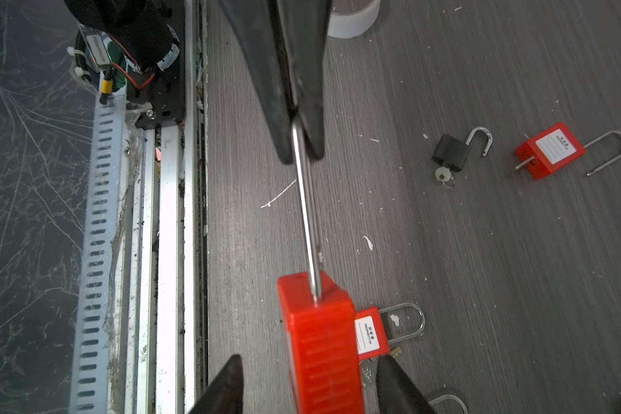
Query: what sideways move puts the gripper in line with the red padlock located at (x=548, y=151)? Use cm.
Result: 24.3 centimetres right
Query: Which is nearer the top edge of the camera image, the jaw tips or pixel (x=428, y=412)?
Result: The jaw tips
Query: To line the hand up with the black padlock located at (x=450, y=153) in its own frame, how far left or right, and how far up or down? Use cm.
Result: 15.2 centimetres right, 2.0 centimetres up
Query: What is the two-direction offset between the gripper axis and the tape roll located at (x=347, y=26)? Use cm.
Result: 4.8 centimetres right, 14.2 centimetres up
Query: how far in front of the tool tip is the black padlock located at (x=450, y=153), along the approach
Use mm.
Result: Approximately 215 millimetres
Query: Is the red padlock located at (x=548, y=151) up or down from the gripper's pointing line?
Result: Up
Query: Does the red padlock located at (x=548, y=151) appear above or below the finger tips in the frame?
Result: Above
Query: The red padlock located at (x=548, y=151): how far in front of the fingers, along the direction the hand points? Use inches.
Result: Approximately 7.9 inches
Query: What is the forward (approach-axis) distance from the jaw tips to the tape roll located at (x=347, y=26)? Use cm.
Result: Approximately 32.7 centimetres
